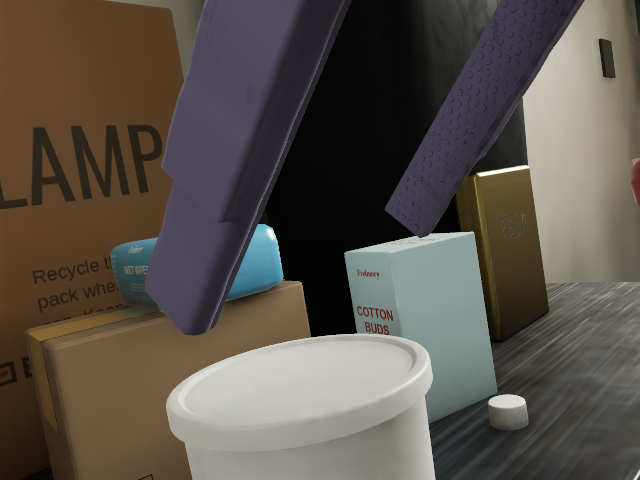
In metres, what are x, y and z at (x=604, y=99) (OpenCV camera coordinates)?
(0.821, -0.405, 1.615)

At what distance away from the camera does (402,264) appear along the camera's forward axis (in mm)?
350

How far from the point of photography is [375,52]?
0.489 meters

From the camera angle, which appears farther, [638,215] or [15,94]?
[638,215]

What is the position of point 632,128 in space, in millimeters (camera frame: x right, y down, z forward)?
(998, -356, 1788)

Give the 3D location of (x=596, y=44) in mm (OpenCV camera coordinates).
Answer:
(790, -558, 1599)

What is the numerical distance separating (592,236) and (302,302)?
1335 millimetres

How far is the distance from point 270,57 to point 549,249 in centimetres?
128.2

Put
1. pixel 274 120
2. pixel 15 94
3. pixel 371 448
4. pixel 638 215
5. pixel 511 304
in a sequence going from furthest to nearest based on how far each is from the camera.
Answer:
1. pixel 638 215
2. pixel 511 304
3. pixel 15 94
4. pixel 371 448
5. pixel 274 120

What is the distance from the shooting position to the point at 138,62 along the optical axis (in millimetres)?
452

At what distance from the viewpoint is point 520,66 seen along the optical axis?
0.222 metres

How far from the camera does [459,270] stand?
1.230ft

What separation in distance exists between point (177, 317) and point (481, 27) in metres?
0.510

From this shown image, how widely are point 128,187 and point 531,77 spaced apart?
0.318 m

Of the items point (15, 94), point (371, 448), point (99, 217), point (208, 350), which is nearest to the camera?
point (371, 448)

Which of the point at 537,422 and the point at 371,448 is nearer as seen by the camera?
the point at 371,448

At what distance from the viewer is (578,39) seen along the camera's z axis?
1500 millimetres

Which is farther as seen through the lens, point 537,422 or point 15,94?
point 15,94

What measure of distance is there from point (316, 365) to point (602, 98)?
5.415 feet

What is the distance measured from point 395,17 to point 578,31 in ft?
4.120

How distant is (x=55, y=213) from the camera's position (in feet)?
1.315

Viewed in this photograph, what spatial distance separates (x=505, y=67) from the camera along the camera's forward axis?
22.6 cm

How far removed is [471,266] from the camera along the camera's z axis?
38.0 cm
